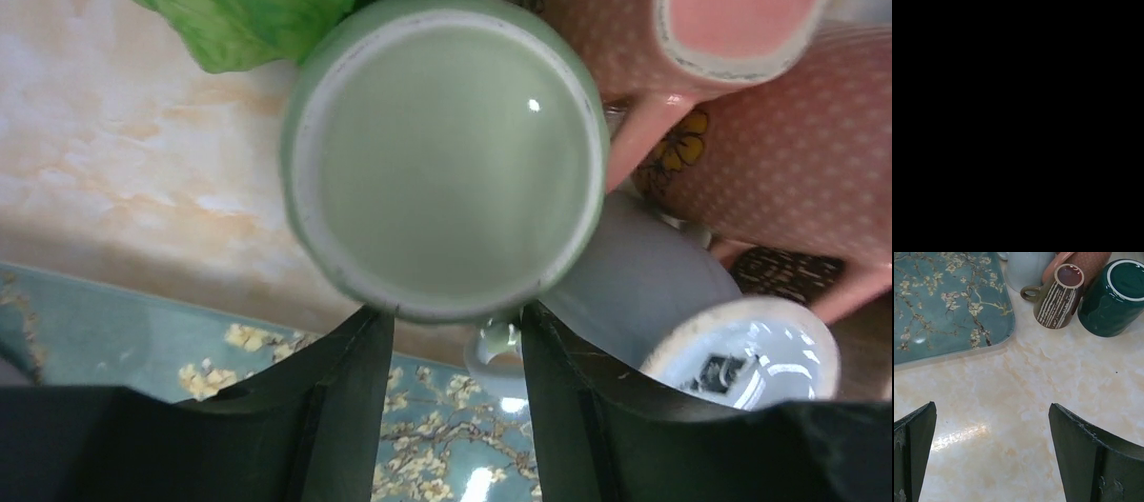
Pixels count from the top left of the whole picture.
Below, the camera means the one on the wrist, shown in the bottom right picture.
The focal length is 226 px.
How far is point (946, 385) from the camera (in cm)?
34.0
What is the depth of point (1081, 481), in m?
0.095
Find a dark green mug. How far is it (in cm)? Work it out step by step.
Position in the image: (1119, 296)
Opposite edges: (1097, 278), (1136, 318)
Apparent size = sqrt((1136 - 1097)^2 + (318 - 278)^2) = 56 px
Actual size: about 8.1 cm
Depth = focal length * actual size / apparent size = 226 * 8.1 / 56 = 32.7 cm
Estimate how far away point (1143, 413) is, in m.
0.340
